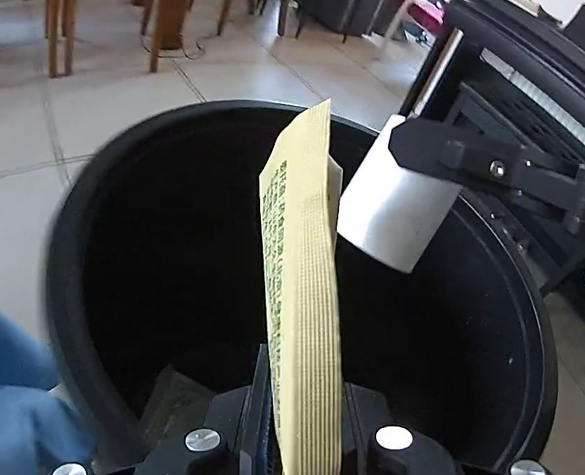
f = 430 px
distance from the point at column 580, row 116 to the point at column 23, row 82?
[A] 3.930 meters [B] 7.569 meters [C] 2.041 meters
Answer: C
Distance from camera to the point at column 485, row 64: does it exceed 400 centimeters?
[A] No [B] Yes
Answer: A
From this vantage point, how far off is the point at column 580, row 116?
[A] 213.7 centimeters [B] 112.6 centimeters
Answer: B
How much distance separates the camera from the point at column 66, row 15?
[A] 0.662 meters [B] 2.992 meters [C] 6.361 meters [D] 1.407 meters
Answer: D
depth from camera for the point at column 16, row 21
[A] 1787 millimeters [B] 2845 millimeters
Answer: A
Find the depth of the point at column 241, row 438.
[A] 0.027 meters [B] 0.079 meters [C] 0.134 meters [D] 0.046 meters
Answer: B
